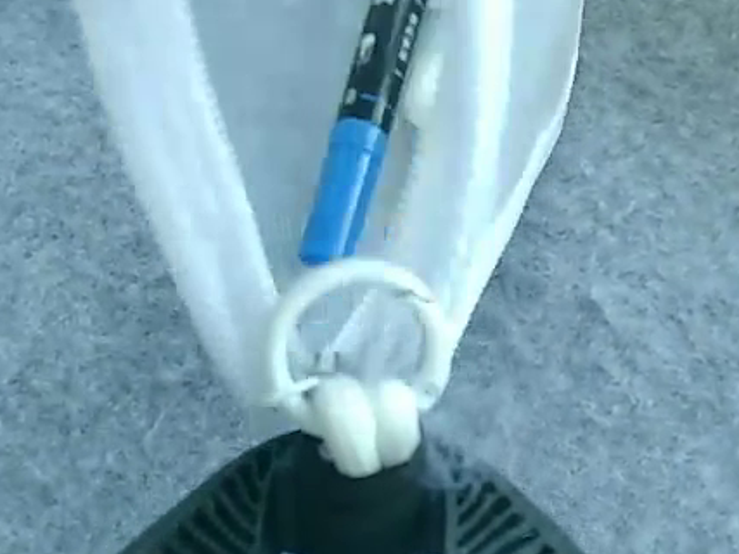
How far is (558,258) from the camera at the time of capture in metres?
0.25

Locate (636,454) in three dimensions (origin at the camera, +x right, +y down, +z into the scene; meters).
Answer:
(0.075, 0.050, 0.216)

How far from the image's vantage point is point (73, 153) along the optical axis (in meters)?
0.28

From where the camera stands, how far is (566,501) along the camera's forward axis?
21.1cm

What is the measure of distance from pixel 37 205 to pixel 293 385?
194 mm

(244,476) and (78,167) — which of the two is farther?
(78,167)

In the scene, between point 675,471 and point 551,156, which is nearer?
point 675,471

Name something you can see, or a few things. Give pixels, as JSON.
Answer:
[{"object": "blue cap", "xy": [343, 193]}, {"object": "pouch", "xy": [282, 21]}, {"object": "white ring", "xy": [352, 334]}]

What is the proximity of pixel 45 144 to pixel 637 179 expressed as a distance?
20.6 centimetres

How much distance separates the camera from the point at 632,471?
0.701 ft

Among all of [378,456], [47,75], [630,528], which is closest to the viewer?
[378,456]

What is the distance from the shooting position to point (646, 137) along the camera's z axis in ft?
0.89

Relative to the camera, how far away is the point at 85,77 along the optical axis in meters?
0.30

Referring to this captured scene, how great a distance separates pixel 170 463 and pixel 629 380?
135 millimetres

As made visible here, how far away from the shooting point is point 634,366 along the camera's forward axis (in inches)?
9.01

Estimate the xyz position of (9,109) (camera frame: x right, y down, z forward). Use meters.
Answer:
(-0.130, -0.060, 0.291)

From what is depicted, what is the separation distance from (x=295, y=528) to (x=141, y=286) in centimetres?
16.0

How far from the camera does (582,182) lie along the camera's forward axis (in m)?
0.26
